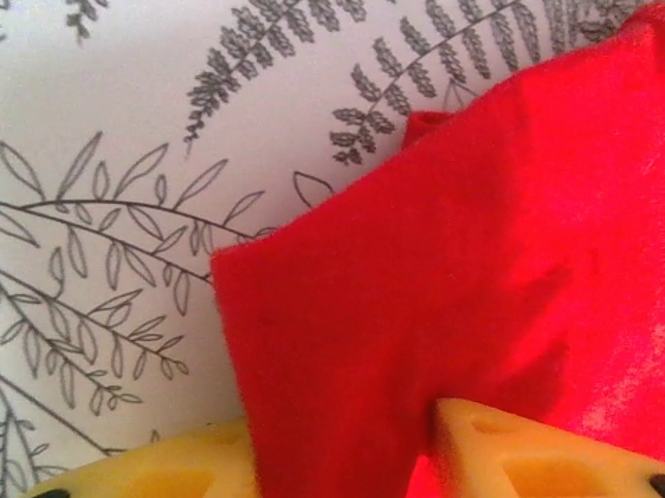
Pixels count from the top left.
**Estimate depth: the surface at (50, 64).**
6.4 cm

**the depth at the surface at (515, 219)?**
8.5 cm

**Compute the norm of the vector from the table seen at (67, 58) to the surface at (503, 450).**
7.4 cm

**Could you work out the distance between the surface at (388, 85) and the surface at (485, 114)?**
1.5 cm

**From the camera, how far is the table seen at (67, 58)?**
6.5 cm

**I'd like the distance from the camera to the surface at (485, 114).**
7.9 cm

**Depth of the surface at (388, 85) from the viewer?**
8.1 cm

